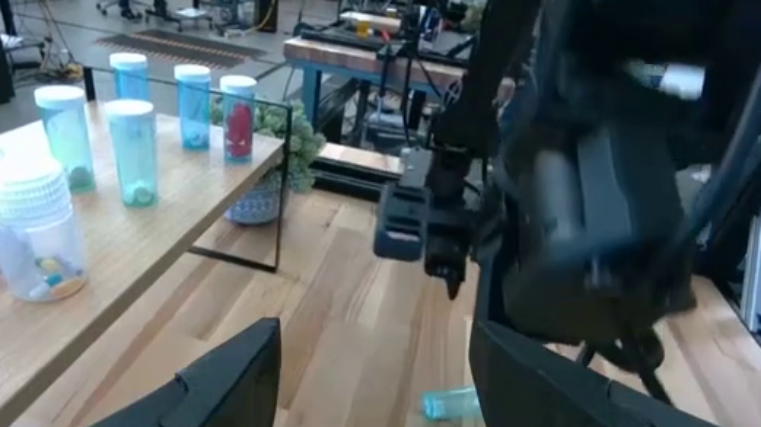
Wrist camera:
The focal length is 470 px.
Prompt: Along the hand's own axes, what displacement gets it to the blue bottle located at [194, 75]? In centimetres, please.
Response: Left by 12.3 cm / up by 6.6 cm / forward by 29.0 cm.

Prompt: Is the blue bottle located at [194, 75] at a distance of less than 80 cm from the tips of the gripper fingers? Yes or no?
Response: Yes.

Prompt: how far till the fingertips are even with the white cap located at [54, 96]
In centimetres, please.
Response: 19.8 cm.

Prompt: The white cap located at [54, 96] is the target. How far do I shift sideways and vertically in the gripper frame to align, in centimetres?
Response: Left by 18.2 cm / up by 5.2 cm.

